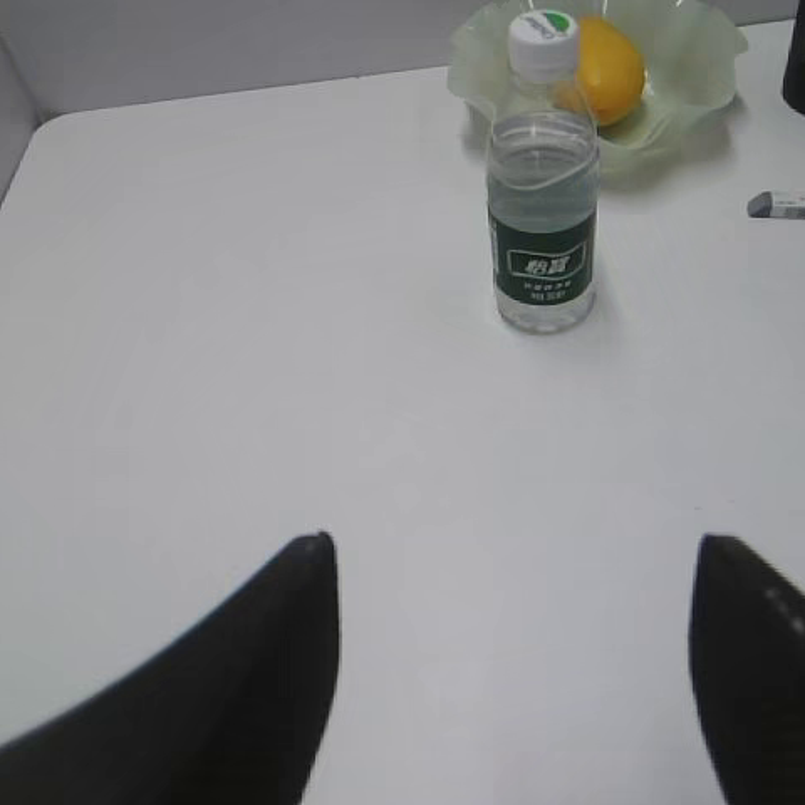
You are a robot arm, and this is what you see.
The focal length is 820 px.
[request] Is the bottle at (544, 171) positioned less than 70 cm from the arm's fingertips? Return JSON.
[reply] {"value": true}
